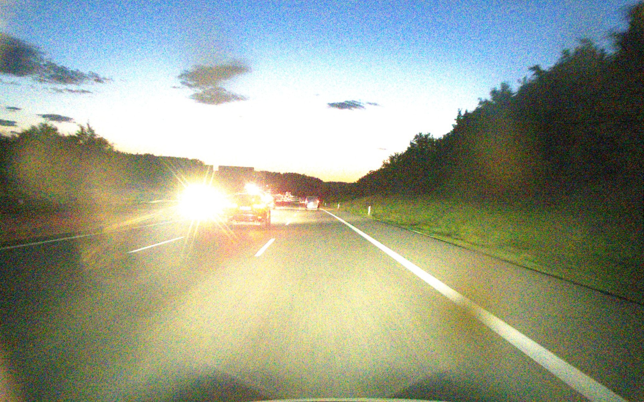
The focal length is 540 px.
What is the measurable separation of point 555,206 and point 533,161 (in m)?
8.80

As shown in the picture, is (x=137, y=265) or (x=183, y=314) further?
(x=137, y=265)

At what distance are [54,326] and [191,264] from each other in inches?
246

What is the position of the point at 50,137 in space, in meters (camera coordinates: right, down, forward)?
(-40.47, -8.42, 79.12)

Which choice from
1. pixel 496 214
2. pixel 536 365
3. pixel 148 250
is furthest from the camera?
pixel 496 214

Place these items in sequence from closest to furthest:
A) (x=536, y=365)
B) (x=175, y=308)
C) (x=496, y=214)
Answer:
(x=536, y=365)
(x=175, y=308)
(x=496, y=214)

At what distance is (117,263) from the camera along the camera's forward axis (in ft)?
40.8

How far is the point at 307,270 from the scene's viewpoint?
1176 centimetres

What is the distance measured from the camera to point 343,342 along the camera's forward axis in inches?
229

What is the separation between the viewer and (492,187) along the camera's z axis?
1457 inches

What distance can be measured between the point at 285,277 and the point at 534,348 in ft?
19.0

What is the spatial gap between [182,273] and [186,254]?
380 centimetres

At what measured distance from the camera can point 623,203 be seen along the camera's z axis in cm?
1844

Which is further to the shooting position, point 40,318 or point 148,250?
point 148,250

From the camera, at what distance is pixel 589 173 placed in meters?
24.1

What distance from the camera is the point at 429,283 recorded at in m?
10.0

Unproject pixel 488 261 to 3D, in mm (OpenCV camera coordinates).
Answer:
(4179, 1582, 14046)

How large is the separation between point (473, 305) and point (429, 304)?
66 cm

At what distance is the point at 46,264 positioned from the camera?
12012 mm

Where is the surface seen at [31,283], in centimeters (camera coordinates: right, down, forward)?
(-516, 143, 944)

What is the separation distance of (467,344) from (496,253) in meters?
11.4

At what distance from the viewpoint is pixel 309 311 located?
7.53 metres

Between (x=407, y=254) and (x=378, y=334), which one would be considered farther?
(x=407, y=254)
